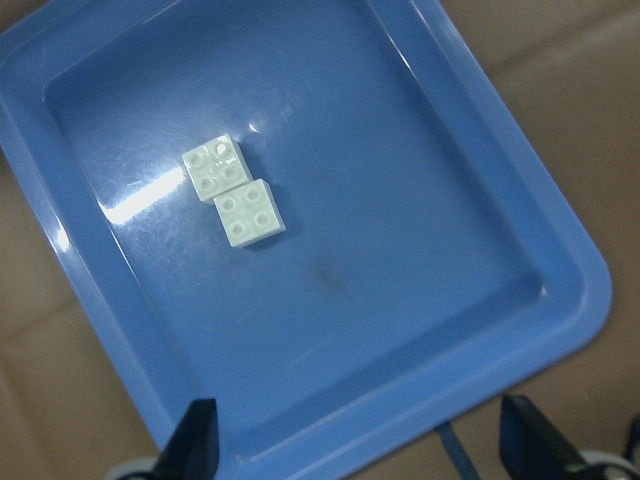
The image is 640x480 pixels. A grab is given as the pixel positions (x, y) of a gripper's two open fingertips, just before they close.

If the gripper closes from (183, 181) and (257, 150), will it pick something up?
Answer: Yes

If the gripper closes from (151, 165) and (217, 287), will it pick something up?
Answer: No

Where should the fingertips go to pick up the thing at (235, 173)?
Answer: [[195, 215], [283, 172]]

